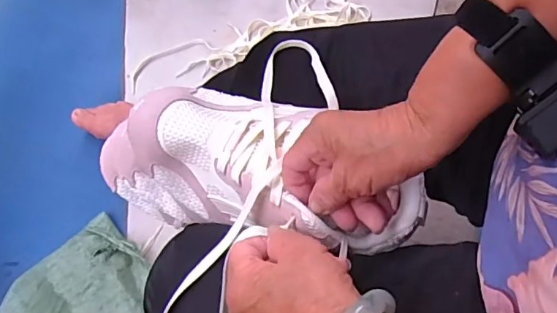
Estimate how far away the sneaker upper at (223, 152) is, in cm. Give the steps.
Edge pixels: (99, 154), (427, 201)
Real size ~ 26.9 cm
Apparent size = sqrt((427 - 99)**2 + (201 - 154)**2) = 331 px
Focal length ~ 490 px
Depth = focal length * real size / apparent size = 490 * 26.9 / 331 = 39.8 cm
